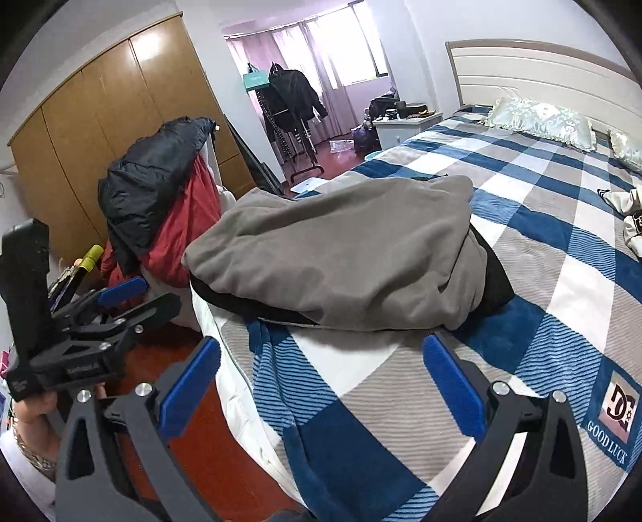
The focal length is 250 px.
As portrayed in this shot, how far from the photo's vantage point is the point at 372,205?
353 mm

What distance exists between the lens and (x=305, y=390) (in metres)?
0.265

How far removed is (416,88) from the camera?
1520 mm

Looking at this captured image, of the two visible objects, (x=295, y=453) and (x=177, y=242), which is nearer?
(x=295, y=453)

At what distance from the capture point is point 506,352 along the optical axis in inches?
8.37

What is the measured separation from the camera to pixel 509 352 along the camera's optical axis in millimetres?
211

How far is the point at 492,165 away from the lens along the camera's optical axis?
600 millimetres

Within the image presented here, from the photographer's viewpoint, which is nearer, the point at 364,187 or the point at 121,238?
the point at 364,187

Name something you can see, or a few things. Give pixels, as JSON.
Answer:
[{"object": "wardrobe", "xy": [100, 121]}]

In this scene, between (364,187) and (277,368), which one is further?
(364,187)

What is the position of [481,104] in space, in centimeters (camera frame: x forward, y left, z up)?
(114.6, -111.3, 113.9)

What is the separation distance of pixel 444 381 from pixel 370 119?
2705mm

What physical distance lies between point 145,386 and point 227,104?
7.880ft

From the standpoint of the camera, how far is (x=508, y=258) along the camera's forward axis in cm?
32.2

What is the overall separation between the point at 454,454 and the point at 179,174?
3.625 ft

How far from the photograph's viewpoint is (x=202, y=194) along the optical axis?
0.921 meters

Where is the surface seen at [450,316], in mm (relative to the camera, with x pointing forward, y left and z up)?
(227, -134, -49)

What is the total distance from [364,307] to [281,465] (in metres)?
0.199
